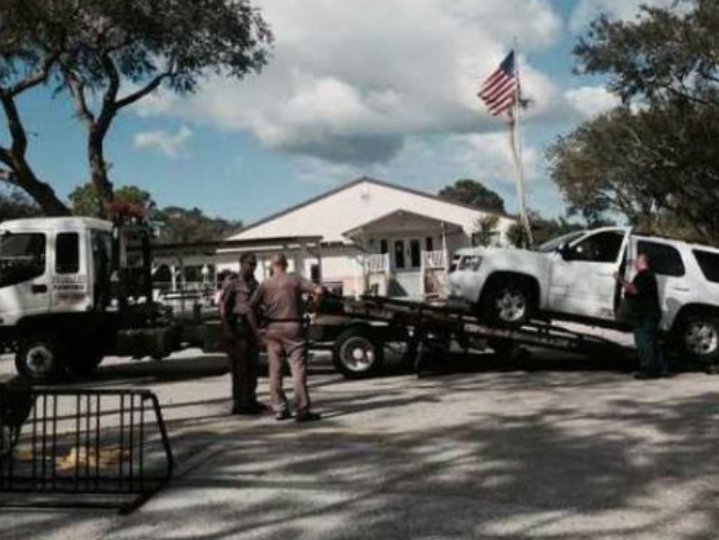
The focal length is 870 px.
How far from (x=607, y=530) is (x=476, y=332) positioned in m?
7.12

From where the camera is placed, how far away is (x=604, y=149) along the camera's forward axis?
38.3 meters

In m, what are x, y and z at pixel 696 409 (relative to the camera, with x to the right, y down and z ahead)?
(3.83, 1.58, 9.88)

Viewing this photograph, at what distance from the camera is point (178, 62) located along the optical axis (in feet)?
77.0

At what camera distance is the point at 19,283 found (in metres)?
13.0

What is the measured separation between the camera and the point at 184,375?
582 inches

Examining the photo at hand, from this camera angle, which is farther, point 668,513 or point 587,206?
point 587,206

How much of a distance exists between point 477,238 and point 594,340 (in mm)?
29609

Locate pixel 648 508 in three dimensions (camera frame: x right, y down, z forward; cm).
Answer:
(200, 165, 604)

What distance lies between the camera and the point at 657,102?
32362mm

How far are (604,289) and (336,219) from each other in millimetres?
34282

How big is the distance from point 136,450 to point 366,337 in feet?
17.2

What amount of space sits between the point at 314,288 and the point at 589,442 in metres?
3.51

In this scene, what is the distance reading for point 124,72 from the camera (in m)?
23.6

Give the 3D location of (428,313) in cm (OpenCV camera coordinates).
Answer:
(102, 64, 1288)

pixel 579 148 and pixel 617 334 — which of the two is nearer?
pixel 617 334

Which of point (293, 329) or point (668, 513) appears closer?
point (668, 513)

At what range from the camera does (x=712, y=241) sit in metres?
31.0

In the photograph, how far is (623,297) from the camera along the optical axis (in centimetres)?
1225

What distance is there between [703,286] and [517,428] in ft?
18.3

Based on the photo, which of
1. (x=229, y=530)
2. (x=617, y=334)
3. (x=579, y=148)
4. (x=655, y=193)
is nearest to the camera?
(x=229, y=530)

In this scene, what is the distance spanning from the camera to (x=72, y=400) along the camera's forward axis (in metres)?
11.9

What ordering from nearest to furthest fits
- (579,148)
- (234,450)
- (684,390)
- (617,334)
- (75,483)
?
(75,483) → (234,450) → (684,390) → (617,334) → (579,148)
